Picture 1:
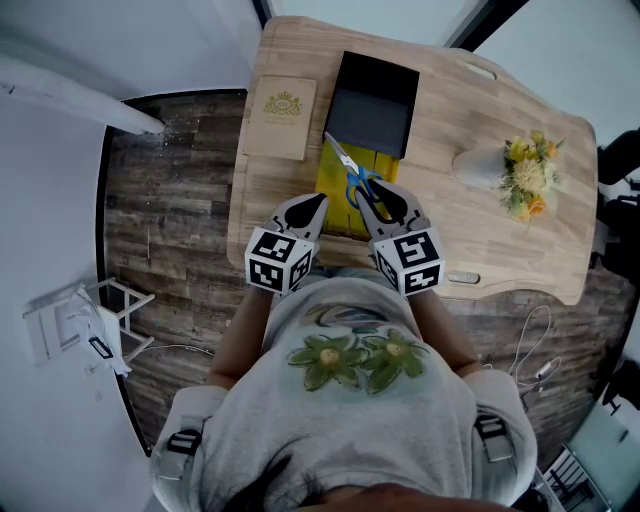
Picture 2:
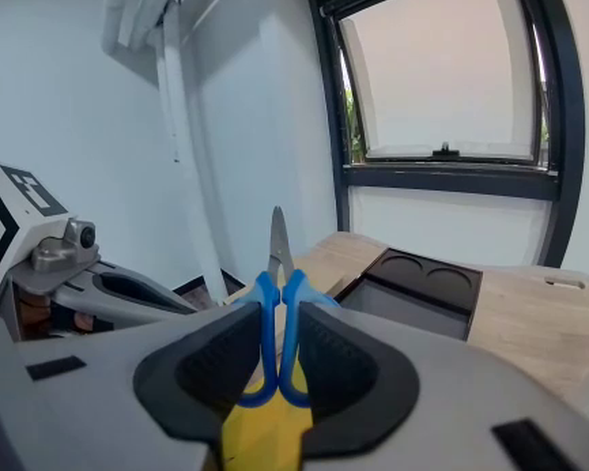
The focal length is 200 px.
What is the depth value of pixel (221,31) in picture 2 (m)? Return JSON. {"estimate_m": 0.711}
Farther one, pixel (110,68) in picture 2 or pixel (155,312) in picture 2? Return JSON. {"estimate": "pixel (110,68) in picture 2"}
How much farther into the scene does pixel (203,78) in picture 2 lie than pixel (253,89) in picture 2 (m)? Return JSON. {"estimate_m": 0.214}
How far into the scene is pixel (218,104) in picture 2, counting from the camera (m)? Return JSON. {"estimate_m": 0.955}
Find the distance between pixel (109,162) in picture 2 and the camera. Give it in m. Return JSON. {"estimate_m": 0.986}
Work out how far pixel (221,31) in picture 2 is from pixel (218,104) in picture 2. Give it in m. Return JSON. {"estimate_m": 0.402}
